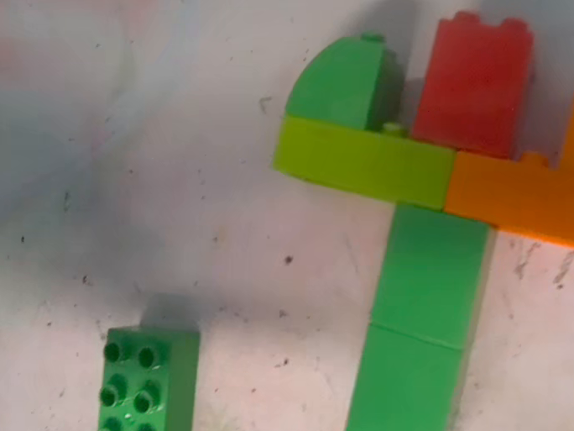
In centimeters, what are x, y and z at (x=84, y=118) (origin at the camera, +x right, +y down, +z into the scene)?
(-9.7, -4.4, 29.5)

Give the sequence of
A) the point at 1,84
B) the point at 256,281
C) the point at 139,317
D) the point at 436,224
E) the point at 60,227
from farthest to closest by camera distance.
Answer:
the point at 1,84 → the point at 60,227 → the point at 139,317 → the point at 256,281 → the point at 436,224

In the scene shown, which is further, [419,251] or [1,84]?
[1,84]

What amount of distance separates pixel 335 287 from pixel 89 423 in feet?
0.433

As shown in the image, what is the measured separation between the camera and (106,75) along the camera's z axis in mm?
293

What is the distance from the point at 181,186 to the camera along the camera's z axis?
26.7 cm

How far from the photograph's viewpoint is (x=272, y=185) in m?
0.247

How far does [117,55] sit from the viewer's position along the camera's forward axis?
0.291 meters

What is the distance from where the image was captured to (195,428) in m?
0.251

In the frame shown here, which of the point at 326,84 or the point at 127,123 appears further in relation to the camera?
the point at 127,123

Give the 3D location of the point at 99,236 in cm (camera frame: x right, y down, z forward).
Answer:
(-8.6, 0.9, 28.4)

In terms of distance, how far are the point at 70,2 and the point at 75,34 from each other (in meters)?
0.017

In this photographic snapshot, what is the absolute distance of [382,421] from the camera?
0.186 m

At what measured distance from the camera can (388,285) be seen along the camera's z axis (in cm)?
19.0

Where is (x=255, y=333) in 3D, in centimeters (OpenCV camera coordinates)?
(-1.1, 4.6, 24.3)

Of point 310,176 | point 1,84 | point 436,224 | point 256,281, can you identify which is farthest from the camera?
point 1,84

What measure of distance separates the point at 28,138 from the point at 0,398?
0.120m

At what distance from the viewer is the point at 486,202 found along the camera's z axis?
0.586ft

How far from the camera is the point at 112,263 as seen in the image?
0.917ft

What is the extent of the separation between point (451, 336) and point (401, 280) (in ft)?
0.078

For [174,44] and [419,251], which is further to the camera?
[174,44]

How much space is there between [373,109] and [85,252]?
0.159 meters

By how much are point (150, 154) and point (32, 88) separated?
0.082 m
